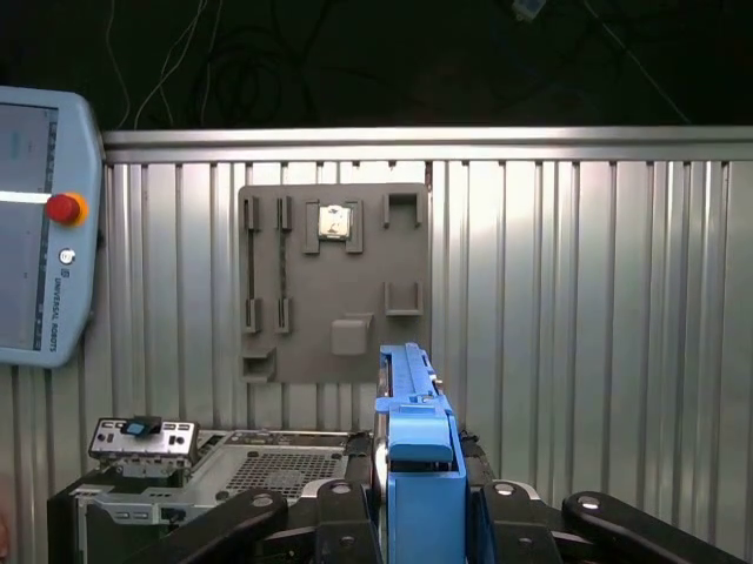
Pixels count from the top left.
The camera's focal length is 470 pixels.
[INFO] nearest pick (the teach pendant near (x=35, y=235), the blue carrier rail near (x=414, y=441)): blue carrier rail
[INFO] the grey fixture plate near (x=335, y=283) depth (from camera) (millimeters): 509
[INFO] the grey fixture plate near (x=335, y=283)_width (millimeters): 205
[INFO] the teach pendant near (x=35, y=235) → the grey fixture plate near (x=335, y=283) length (millimeters): 326
